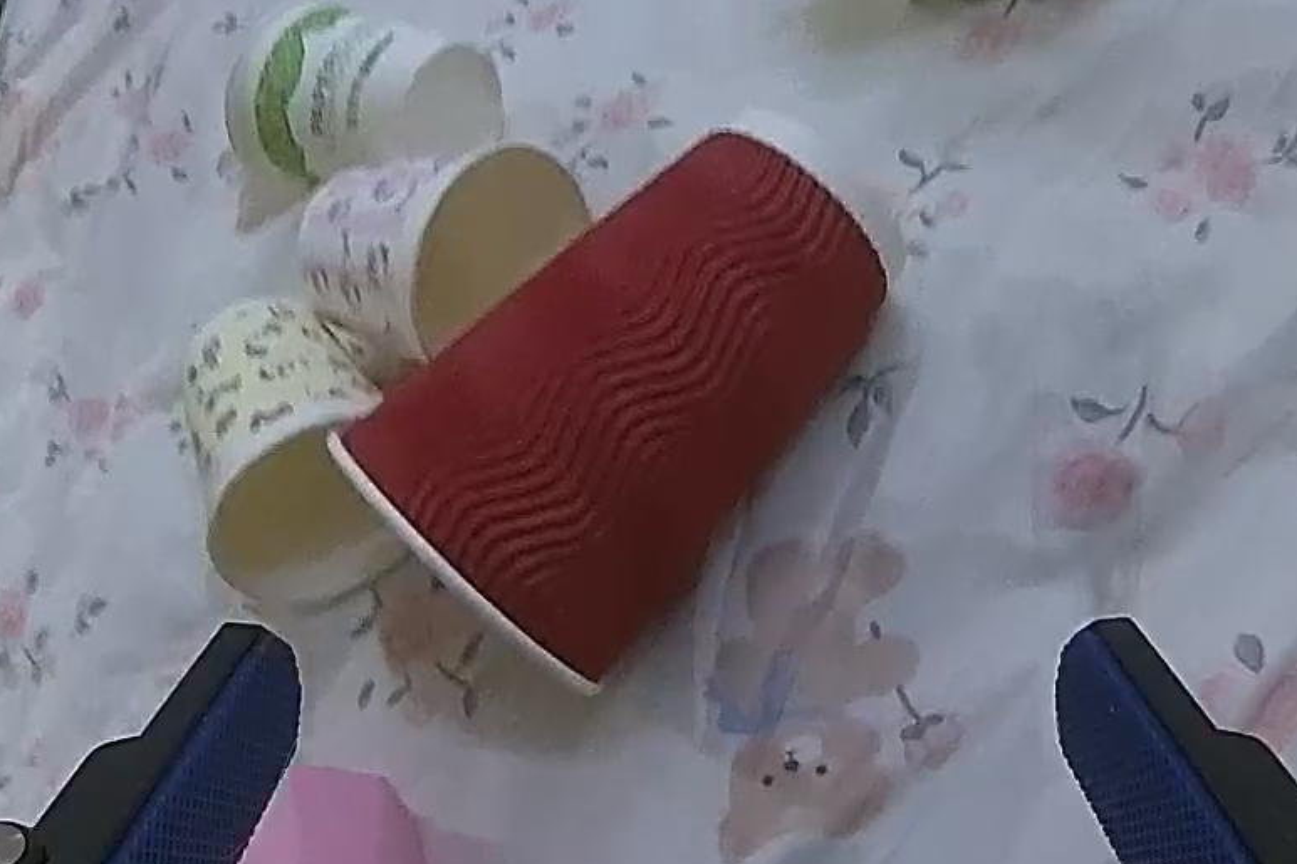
Which half of the picture would contain the white patterned cup @ (x=276, y=374), right or left, after a flip that keeps the top and bottom edges where they are? -> Right
A puck slides from the white patterned cup @ (x=276, y=374) horizontally toward the right border of the image. Will it go over the image's central vertical line? -> Yes
